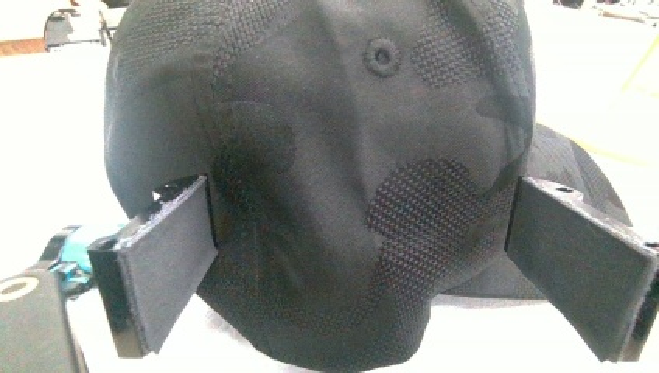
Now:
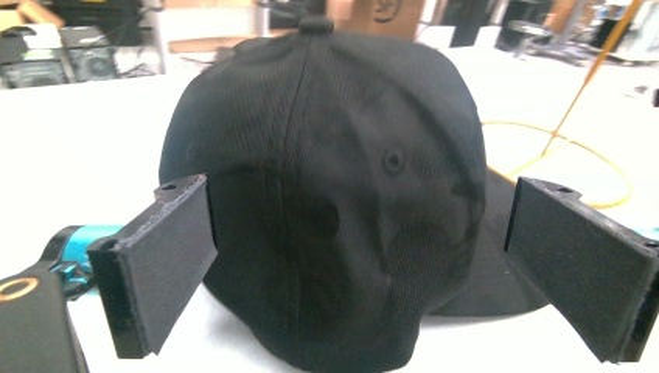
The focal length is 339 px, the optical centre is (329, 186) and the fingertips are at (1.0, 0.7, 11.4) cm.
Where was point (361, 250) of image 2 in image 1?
[332, 193]
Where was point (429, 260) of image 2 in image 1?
[442, 214]
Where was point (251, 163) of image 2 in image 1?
[173, 66]
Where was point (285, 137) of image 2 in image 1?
[218, 24]
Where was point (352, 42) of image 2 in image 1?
out of view
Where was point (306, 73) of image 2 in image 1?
out of view
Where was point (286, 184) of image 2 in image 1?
[218, 90]
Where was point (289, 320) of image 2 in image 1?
[247, 292]
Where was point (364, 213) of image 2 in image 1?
[335, 135]
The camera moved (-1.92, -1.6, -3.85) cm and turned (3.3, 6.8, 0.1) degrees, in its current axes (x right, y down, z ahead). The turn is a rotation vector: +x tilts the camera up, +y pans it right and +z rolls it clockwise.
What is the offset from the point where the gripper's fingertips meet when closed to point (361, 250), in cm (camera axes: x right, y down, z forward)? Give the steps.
Same point in image 1: (332, 193)
Lens distortion: small
With the camera's turn undone = (332, 193) rotated by (-3.3, -6.8, -0.1) degrees = (292, 213)
Shift in x = 292 - 361 = -69 px
Pixels from centre = 292 - 329 = -37 px
Depth = (focal length × move right - pixels from centre × move ahead) / shift = (339 × (-1.92) - (-37) × (-3.85)) / (-69) = (-650.88 - 142.45) / (-69) = -793.33 / (-69) = 11.5 cm
Right of the camera = (x - centre x) × depth / focal length = (361 - 329) × 11.5 / 339 = 1.1 cm
Down from the camera = (y - centre y) × depth / focal length = (250 - 186) × 11.5 / 339 = 2.2 cm
Offset = (right, down, depth) - fingertips = (1.1, 2.2, 11.5) - (1.0, 0.7, 11.4) = (0.1, 1.5, 0.1) cm
Would closing now pinch that exact spot? maybe
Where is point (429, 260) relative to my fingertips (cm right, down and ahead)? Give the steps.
Same point in image 1: (442, 214)
Lens distortion: small
With the camera's turn undone = (442, 214) rotated by (-3.3, -6.8, -0.1) degrees = (399, 232)
Shift in x = 399 - 429 = -30 px
Pixels from centre = 399 - 329 = 70 px
Depth = (focal length × move right - pixels from centre × move ahead) / shift = (339 × (-1.92) - 70 × (-3.85)) / (-30) = (-650.88 - (-269.5)) / (-30) = -381.38 / (-30) = 12.7 cm
Right of the camera = (x - centre x) × depth / focal length = (429 - 329) × 12.7 / 339 = 3.7 cm
Down from the camera = (y - centre y) × depth / focal length = (260 - 186) × 12.7 / 339 = 2.8 cm
Offset = (right, down, depth) - fingertips = (3.7, 2.8, 12.7) - (1.0, 0.7, 11.4) = (2.7, 2.1, 1.3) cm
Would closing now pinch that exact spot? no
